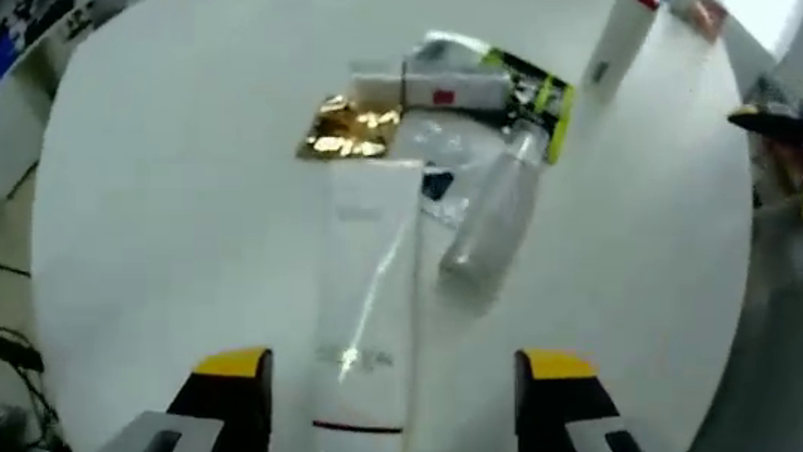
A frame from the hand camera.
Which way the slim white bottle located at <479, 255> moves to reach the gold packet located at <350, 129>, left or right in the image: left.
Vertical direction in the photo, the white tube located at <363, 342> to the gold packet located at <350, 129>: up.
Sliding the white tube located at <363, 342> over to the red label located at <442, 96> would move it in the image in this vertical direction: up.
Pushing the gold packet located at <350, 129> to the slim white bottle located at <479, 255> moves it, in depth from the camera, closer
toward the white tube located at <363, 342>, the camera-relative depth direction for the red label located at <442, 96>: closer
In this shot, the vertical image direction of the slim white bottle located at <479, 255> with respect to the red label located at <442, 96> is down.
